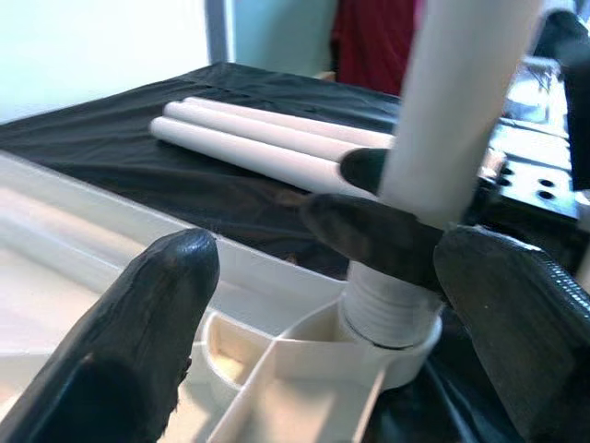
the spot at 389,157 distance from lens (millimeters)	149
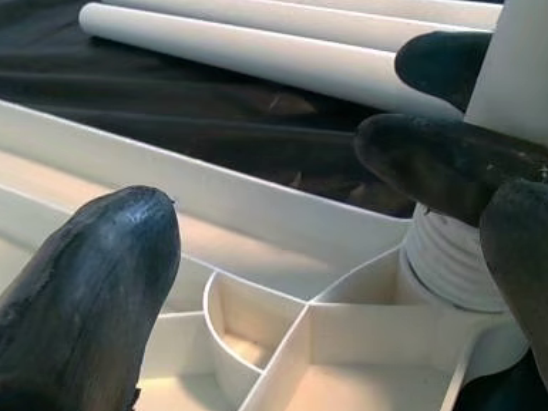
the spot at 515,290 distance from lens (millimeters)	90
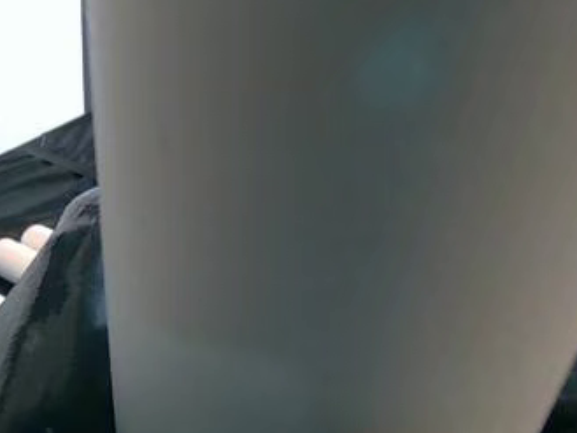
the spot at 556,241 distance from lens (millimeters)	56
